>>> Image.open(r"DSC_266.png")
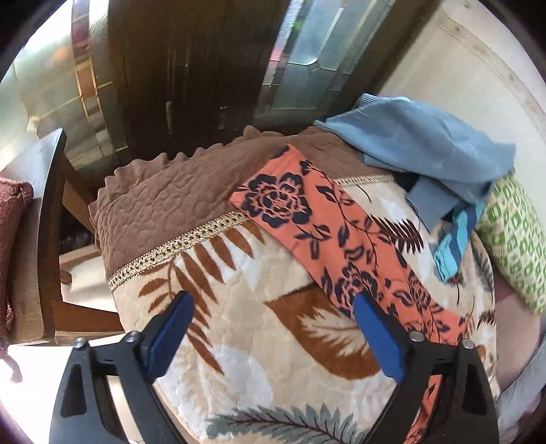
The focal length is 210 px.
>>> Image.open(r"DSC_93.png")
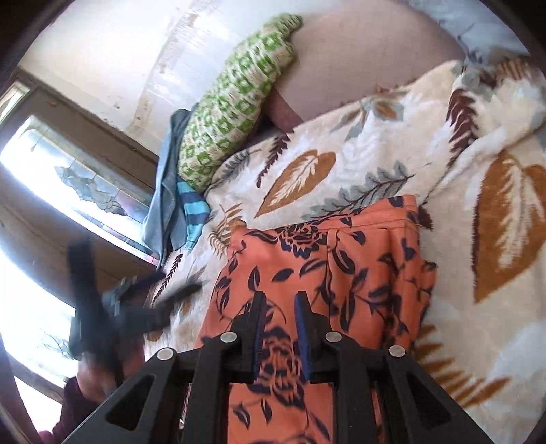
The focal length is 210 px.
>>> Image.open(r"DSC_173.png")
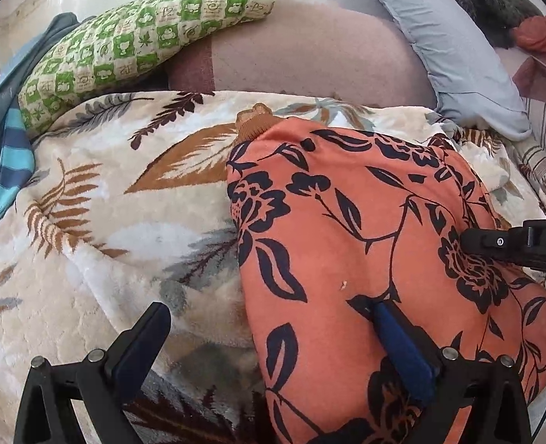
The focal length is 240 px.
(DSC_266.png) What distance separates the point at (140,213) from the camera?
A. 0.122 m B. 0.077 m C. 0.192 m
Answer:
C
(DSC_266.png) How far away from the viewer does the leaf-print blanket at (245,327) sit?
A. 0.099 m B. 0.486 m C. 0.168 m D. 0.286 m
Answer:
C
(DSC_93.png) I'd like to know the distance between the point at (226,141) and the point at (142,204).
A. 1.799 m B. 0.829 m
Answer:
B
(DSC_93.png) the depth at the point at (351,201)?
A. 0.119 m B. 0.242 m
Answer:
B
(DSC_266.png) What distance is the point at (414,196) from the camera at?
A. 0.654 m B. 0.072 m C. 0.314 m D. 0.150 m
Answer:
C
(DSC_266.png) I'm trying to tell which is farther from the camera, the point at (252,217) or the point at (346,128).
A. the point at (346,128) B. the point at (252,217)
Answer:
A
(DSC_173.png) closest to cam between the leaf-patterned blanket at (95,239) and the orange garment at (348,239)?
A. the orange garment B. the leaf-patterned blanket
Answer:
A
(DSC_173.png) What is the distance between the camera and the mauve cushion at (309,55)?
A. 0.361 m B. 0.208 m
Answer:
A
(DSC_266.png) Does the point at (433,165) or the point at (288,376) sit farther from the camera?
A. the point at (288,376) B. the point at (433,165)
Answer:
B
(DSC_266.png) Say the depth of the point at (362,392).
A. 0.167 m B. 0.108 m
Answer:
A
